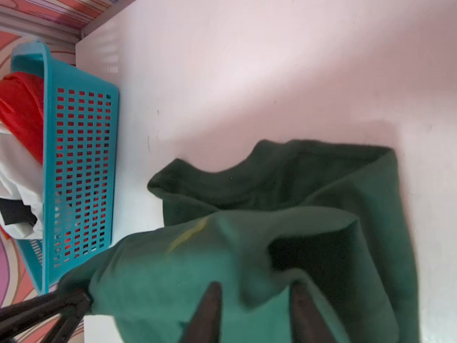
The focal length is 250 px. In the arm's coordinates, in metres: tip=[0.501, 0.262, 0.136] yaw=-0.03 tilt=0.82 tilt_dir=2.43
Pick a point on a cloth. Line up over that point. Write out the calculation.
Cloth: at (1, 171)
Going straight down, the gripper lands at: (349, 227)
Error right in the picture ~ -0.411 m
Error up in the picture ~ 0.034 m
Picture right, in the arm's axes = (cos(yaw), sin(yaw)) = (cos(-0.03), sin(-0.03)) = (1.000, -0.030)
Picture up, in the arm's axes = (-sin(yaw), cos(yaw)) = (0.030, 1.000)
Move = error right * picture right + error up * picture up = -0.411 * (1.000, -0.030) + 0.034 * (0.030, 1.000) = (-0.410, 0.046) m
Target = tip + move = (0.501, 0.262) + (-0.410, 0.046) = (0.091, 0.308) m
Distance to move = sqrt((-0.410)**2 + 0.046**2) = 0.413 m
Lined up already (within 0.02 m)? 0.413 >= 0.02, so no
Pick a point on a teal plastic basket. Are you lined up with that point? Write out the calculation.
Teal plastic basket: at (81, 100)
Going straight down, the gripper lands at: (349, 227)
Error right in the picture ~ -0.361 m
Error up in the picture ~ 0.130 m
Picture right, in the arm's axes = (cos(yaw), sin(yaw)) = (cos(-0.03), sin(-0.03)) = (1.000, -0.030)
Picture up, in the arm's axes = (-sin(yaw), cos(yaw)) = (0.030, 1.000)
Move = error right * picture right + error up * picture up = -0.361 * (1.000, -0.030) + 0.130 * (0.030, 1.000) = (-0.357, 0.141) m
Target = tip + move = (0.501, 0.262) + (-0.357, 0.141) = (0.144, 0.403) m
Distance to move = sqrt((-0.357)**2 + 0.141**2) = 0.384 m
Lined up (within 0.02 m)? 0.384 >= 0.02, so no
